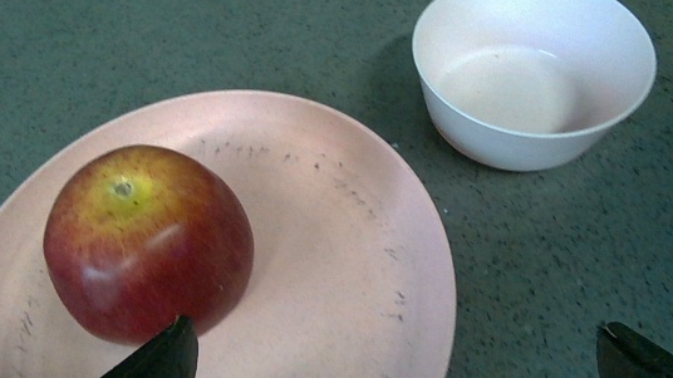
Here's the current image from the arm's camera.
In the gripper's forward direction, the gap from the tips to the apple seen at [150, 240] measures 0.07 metres.
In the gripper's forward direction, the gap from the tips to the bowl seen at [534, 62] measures 0.23 metres.
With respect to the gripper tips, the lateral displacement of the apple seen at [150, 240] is 0.08 metres to the left.
